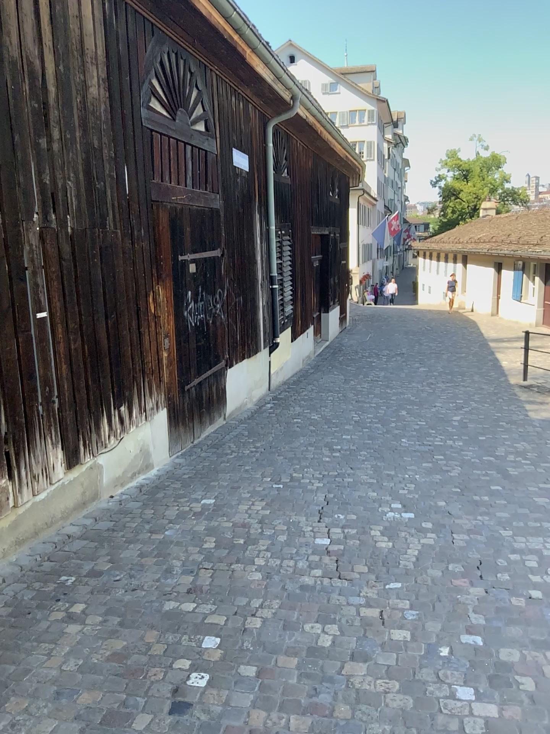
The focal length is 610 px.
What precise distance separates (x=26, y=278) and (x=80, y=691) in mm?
2428

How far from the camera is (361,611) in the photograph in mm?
3121

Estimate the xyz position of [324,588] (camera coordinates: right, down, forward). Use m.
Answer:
(0.26, 1.23, 3.39)

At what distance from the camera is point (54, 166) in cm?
415

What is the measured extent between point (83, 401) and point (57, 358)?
1.57ft

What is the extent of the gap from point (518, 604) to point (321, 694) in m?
1.28

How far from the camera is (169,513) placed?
4.60 meters

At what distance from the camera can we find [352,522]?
14.4 ft

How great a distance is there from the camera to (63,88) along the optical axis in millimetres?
4273

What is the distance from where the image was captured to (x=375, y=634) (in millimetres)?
2902

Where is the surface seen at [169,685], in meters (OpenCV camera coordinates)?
(-0.44, 1.33, 2.54)

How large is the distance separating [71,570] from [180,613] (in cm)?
89

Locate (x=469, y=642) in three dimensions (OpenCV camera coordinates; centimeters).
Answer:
(89, 128, 281)

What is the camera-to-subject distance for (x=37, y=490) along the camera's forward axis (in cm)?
401

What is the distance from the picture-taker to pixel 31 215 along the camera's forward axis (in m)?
3.83

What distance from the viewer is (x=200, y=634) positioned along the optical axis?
2926mm
